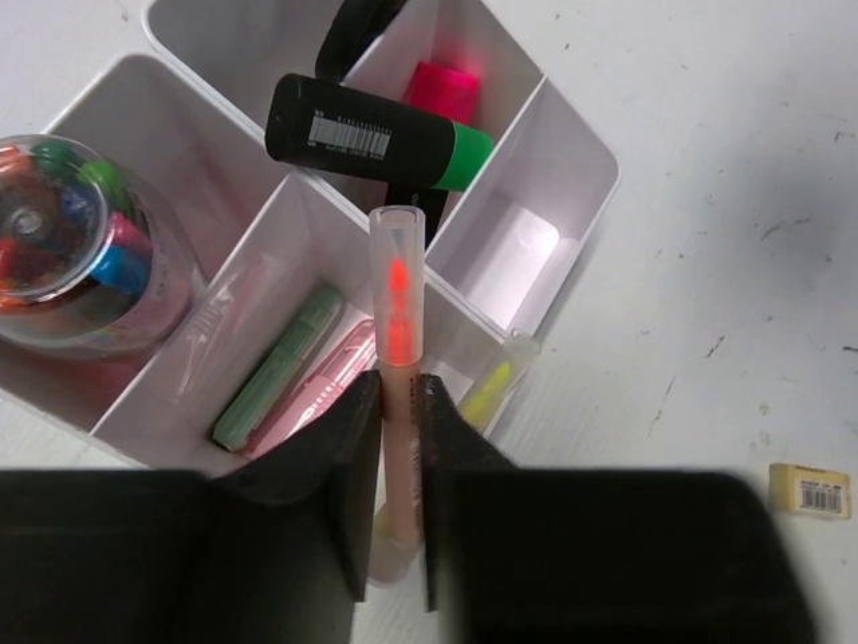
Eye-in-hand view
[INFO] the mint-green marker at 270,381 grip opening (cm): 1.5
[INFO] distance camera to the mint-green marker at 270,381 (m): 0.232
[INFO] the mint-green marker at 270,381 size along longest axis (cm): 8.5
